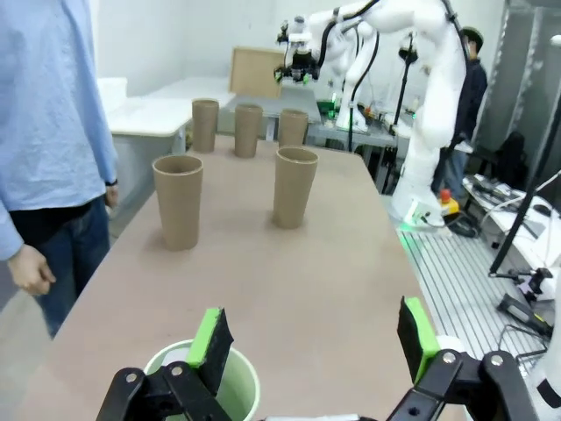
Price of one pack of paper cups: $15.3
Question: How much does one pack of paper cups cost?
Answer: One pack of paper cups costs $15.3.

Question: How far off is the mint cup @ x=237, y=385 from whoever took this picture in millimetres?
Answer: 242 mm

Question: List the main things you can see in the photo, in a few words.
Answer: Brown cups, green container, table, robot arms, people

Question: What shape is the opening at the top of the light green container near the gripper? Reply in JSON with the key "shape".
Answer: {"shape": "round"}

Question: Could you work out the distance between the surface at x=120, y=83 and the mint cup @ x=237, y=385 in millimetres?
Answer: 1630 mm

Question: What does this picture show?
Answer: A gripper with green-padded fingers reaches over a table holding several brown cups and a pale green container, with people and white robot arms nearby.

